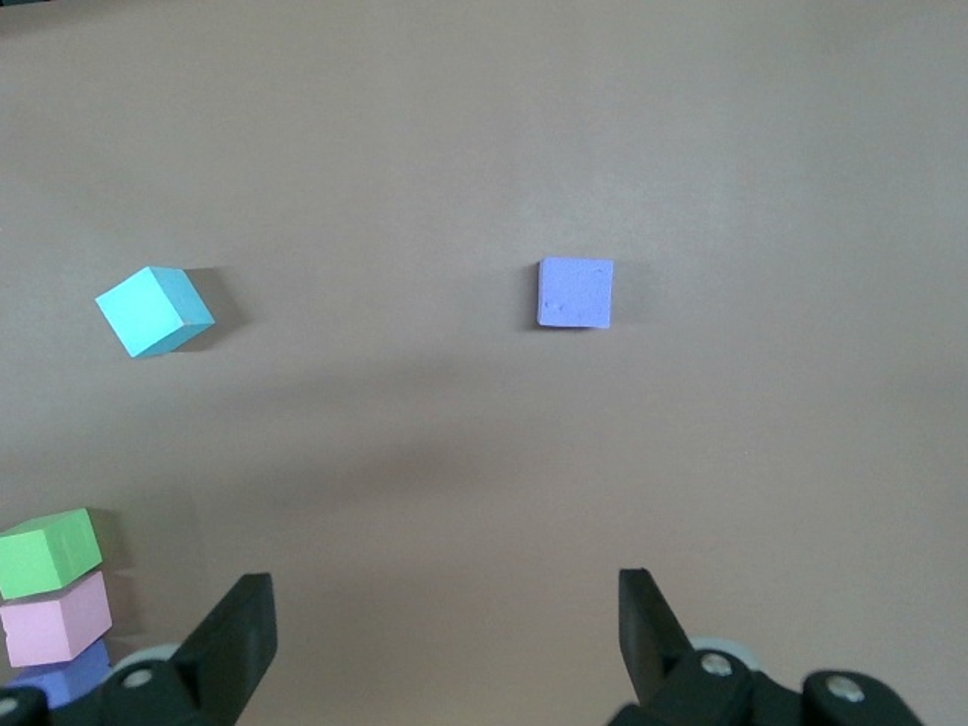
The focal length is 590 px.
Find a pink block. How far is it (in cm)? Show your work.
Position in the image: (49, 628)
Endpoints: (48, 595), (71, 659)
Size in pixels = √((71 − 48)² + (659 − 595)²) = 68 px
Real size ≈ 6.6 cm
Depth = focal length × real size / size in pixels = 590 × 6.6 / 68 = 57.3 cm
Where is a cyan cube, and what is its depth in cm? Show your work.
Position in the image: (156, 310)
Endpoints: (116, 335), (192, 288)
Size in pixels = √((192 − 116)² + (335 − 288)²) = 89 px
Real size ≈ 7.8 cm
Depth = focal length × real size / size in pixels = 590 × 7.8 / 89 = 51.7 cm
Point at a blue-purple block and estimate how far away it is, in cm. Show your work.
Position in the image: (572, 283)
Endpoints: (539, 291), (610, 294)
Size in pixels = √((610 − 539)² + (294 − 291)²) = 71 px
Real size ≈ 6.2 cm
Depth = focal length × real size / size in pixels = 590 × 6.2 / 71 = 51.5 cm
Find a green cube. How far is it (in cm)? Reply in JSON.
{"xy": [49, 551], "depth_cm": 54.0}
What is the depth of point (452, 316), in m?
0.573
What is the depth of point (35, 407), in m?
0.593
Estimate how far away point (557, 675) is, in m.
0.612
